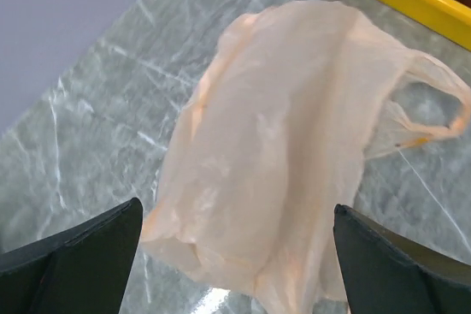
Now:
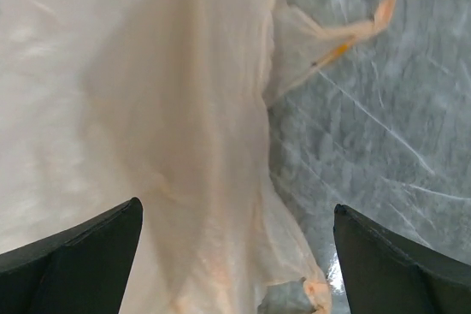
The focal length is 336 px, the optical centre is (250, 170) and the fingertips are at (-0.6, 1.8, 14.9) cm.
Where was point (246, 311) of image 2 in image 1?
[306, 303]
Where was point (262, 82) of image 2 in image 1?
[364, 143]
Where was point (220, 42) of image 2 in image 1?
[345, 107]
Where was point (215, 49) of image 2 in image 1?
[340, 111]
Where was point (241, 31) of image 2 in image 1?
[362, 105]
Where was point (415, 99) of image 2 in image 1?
[468, 193]
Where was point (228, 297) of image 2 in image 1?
[295, 287]
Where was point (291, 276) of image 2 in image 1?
[341, 295]
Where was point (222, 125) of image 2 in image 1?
[332, 160]
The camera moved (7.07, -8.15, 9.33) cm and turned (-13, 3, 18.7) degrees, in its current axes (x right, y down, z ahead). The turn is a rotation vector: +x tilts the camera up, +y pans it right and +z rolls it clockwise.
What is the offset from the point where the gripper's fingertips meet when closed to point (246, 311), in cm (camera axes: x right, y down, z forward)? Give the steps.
In image 1: (306, 303)
Lens distortion: small
Corrected for the turn = (306, 303) rotated by (13, -3, -18.7) degrees = (311, 201)
Parallax in y = 201 - 311 = -110 px
Pixels from centre = 201 - 170 = 31 px
Depth = (focal length * move down - pixels from centre * move ahead) / parallax = (336 * (-8.15) - 31 * 9.33) / (-110) = (-2738.4 - 289.23) / (-110) = -3027.63 / (-110) = 27.5 cm
Right of the camera = (x - centre x) * depth / focal length = (246 - 250) * 27.5 / 336 = -0.3 cm
Down from the camera = (y - centre y) * depth / focal length = (311 - 170) * 27.5 / 336 = 11.5 cm
From the fingertips = (right, down, depth) - fingertips = (-0.3, 11.5, 27.5) - (-0.6, 1.8, 14.9) = (0.3, 9.7, 12.6) cm
Would closing now pinch that exact spot? no
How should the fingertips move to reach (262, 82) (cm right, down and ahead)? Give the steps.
In image 1: (364, 143)
Lens distortion: small
Corrected for the turn = (364, 143) rotated by (13, -3, -18.7) degrees = (323, 31)
Parallax in x = 323 - 262 = 61 px
Pixels from centre = 323 - 250 = 73 px
Depth = (focal length * move right - pixels from centre * move ahead) / parallax = (336 * 7.07 - 73 * 9.33) / 61 = (2375.52 - 681.09) / 61 = 1694.43 / 61 = 27.8 cm
Right of the camera = (x - centre x) * depth / focal length = (262 - 250) * 27.8 / 336 = 1.0 cm
Down from the camera = (y - centre y) * depth / focal length = (82 - 170) * 27.8 / 336 = -7.3 cm
From the fingertips = (right, down, depth) - fingertips = (1.0, -7.3, 27.8) - (-0.6, 1.8, 14.9) = (1.6, -9.1, 12.9) cm
Would closing now pinch that exact spot? no
